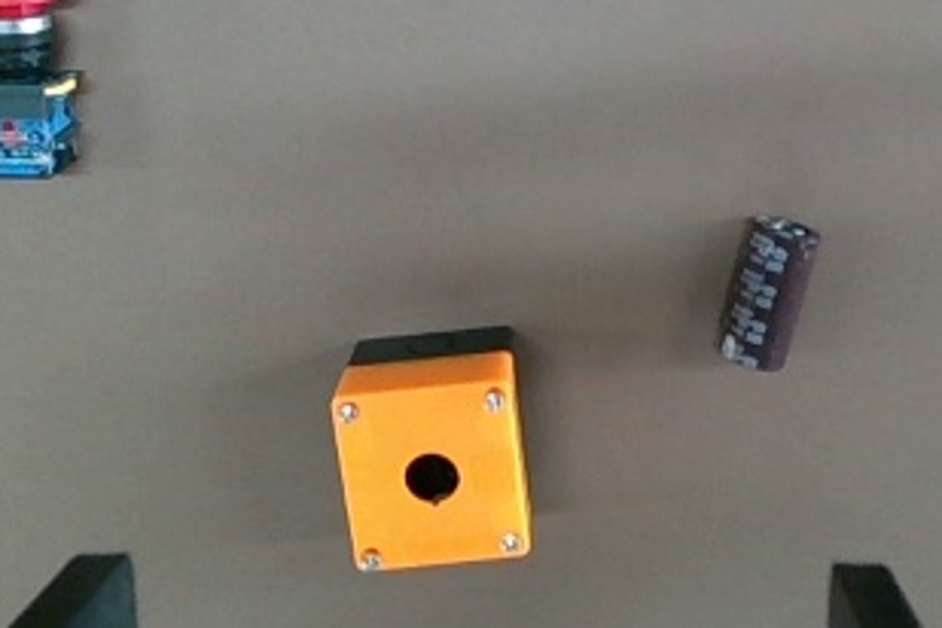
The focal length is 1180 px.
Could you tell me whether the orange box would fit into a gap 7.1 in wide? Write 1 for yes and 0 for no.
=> 1
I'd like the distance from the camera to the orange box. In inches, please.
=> 18.5 in
